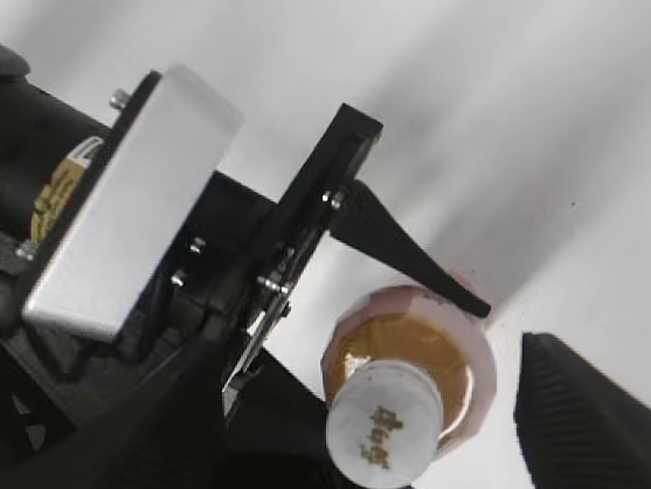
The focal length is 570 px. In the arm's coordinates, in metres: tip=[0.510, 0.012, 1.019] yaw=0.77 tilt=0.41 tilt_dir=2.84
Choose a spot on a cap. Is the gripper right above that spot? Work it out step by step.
Cap: at (385, 424)
Going straight down, the gripper lands at: (412, 320)
Error right in the image ≈ -0.001 m
Error up in the image ≈ -0.018 m
Image right, in the arm's axes = (cos(yaw), sin(yaw)) = (cos(0.77), sin(0.77)) = (0.718, 0.696)
Image up, in the arm's axes = (-sin(yaw), cos(yaw)) = (-0.696, 0.718)
Move = error right · image right + error up · image up = -0.001 · (0.718, 0.696) + (-0.018) · (-0.696, 0.718) = (0.012, -0.014) m
Goal = tip + move = (0.510, 0.012) + (0.012, -0.014) = (0.522, -0.002) m
Length of the move = √(0.012² + (-0.014)²) = 0.018 m
Lined up (within 0.02 m)? 0.018 < 0.02, so yes
